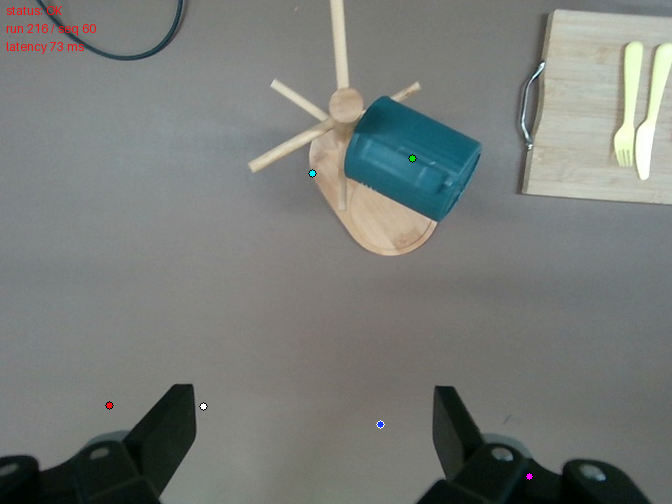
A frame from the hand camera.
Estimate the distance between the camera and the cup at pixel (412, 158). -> 32.3 centimeters
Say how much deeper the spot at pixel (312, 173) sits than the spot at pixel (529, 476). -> 48.2 centimeters
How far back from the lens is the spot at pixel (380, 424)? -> 65.4 centimeters
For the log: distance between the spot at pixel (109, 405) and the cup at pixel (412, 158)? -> 62.4 centimeters
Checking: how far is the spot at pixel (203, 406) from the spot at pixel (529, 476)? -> 63.7 centimeters
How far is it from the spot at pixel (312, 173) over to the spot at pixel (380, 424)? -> 41.0 centimeters
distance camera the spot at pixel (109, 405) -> 64.8 centimeters
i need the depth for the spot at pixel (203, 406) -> 64.8 centimeters
